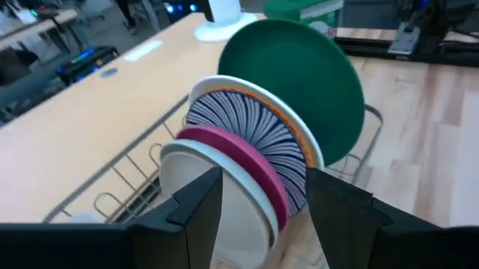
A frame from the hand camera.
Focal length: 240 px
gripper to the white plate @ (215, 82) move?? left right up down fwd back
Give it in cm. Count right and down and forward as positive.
-4.4, -1.7, 20.4

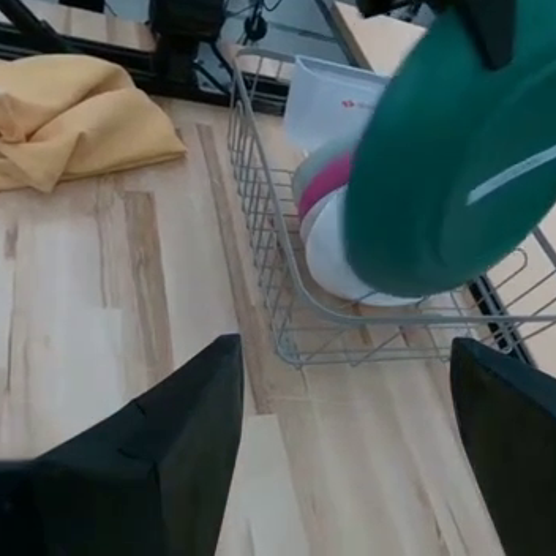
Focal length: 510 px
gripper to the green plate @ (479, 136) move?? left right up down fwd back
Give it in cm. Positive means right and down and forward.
8.7, -2.6, 20.8

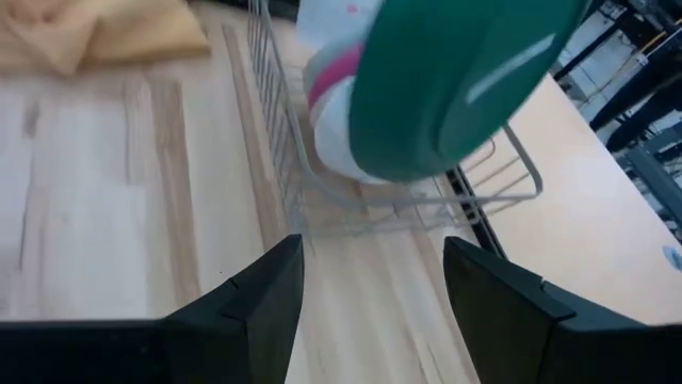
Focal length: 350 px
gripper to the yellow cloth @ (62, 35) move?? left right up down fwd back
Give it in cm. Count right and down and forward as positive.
-30.9, -8.3, 29.4

